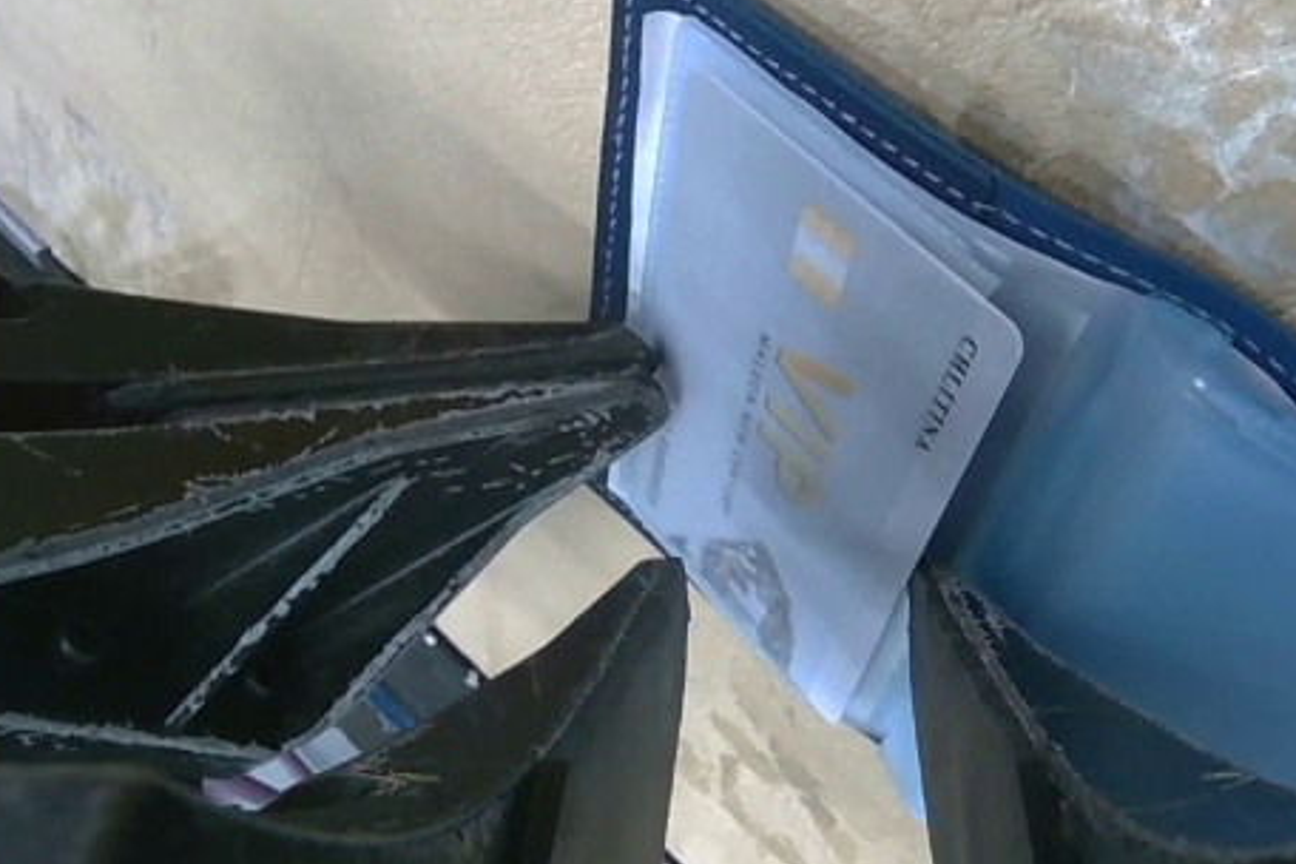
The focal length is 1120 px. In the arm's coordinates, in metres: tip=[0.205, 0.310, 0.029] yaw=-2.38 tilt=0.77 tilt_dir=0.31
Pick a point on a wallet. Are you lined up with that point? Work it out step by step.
Wallet: at (1294, 589)
Spot straight below the gripper: (832, 553)
Offset right in the picture ~ 0.057 m
Offset up in the picture ~ 0.024 m, ignoring height (the point only appears below the landing spot because of the viewpoint)
Picture right, in the arm's axes = (cos(yaw), sin(yaw)) = (cos(-2.38), sin(-2.38)) = (-0.724, -0.690)
Picture up, in the arm's axes = (-sin(yaw), cos(yaw)) = (0.690, -0.724)
Move = offset right * picture right + offset up * picture up = 0.057 * (-0.724, -0.690) + 0.024 * (0.690, -0.724) = (-0.025, -0.057) m
New position = tip + move = (0.205, 0.310) + (-0.025, -0.057) = (0.180, 0.253) m
Length of the move = sqrt((-0.025)**2 + (-0.057)**2) = 0.062 m
Lined up (within 0.02 m)? 0.062 >= 0.02, so no
